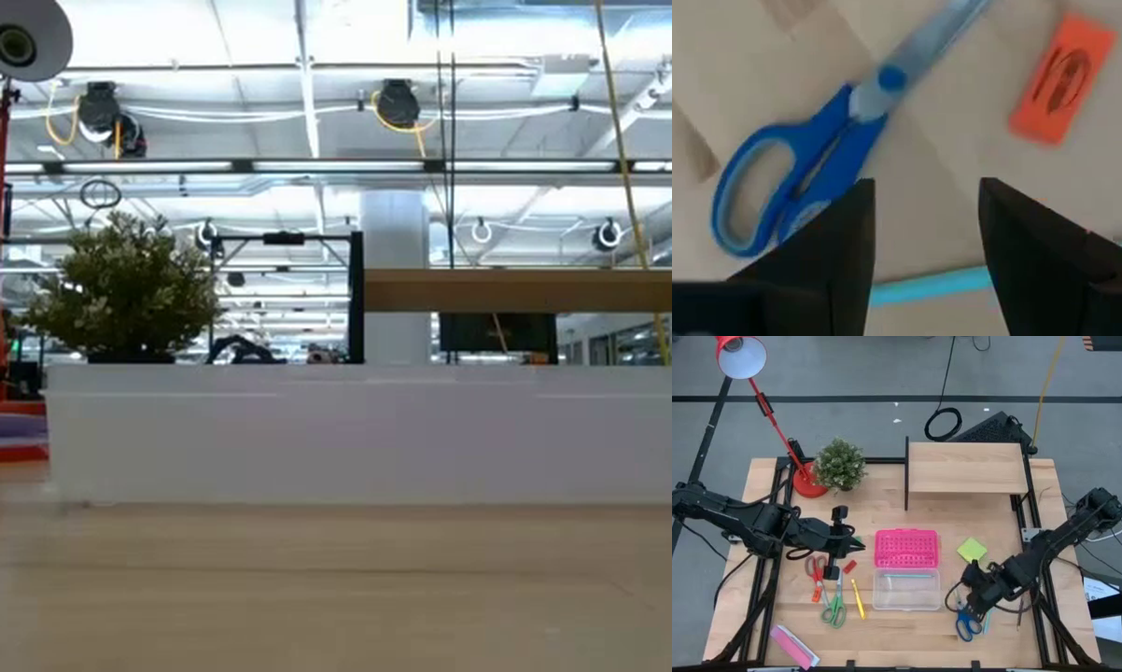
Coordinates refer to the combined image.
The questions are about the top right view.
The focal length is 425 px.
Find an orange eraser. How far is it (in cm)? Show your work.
Pixel: (1063, 77)
Endpoints: (1031, 139), (1093, 19)
Apparent span = √((1093 - 1031)² + (139 - 19)²) = 135 px
Physical span ≈ 5.1 cm
Distance from the camera = focal length · physical span / apparent span = 425 · 5.1 / 135 = 16.1 cm
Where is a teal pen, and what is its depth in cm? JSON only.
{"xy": [921, 284], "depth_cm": 19.6}
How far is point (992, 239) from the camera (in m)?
0.094
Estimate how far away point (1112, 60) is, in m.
0.160
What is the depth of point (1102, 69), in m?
0.161
